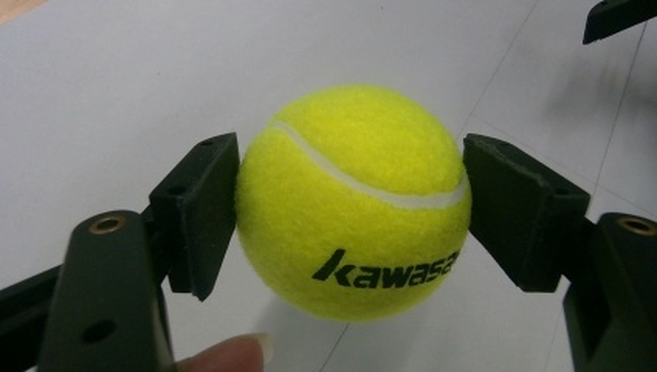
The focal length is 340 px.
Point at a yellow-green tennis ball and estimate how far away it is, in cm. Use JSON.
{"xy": [354, 188], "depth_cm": 6.4}
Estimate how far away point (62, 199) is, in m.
0.18
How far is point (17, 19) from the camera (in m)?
0.23
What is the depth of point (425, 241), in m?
0.07
